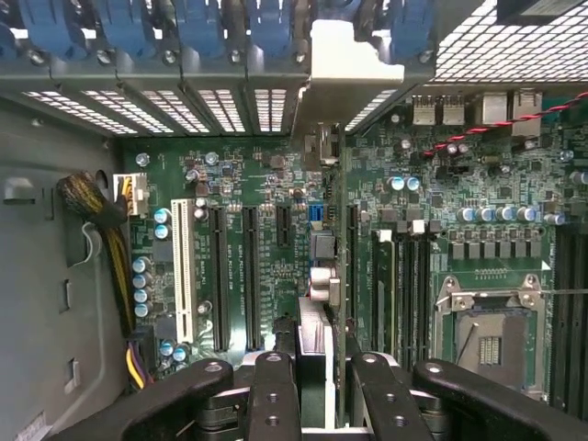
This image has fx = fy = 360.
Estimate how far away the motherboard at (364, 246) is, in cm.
23.5
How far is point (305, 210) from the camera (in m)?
0.228
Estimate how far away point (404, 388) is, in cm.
9.1
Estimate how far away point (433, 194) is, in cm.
23.2
